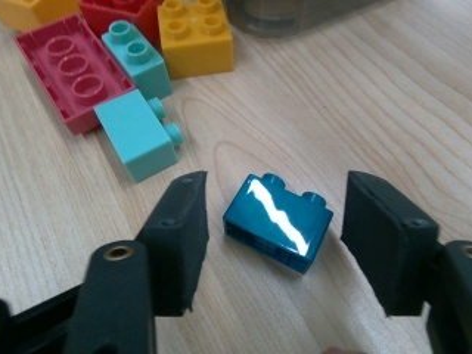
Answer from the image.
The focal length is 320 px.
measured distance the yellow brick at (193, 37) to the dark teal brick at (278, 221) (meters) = 0.096
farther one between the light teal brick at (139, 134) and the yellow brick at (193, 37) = yellow brick
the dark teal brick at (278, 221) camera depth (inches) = 3.6
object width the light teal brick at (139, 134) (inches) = 0.8
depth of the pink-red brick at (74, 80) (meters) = 0.140
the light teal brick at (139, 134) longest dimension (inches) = 1.3
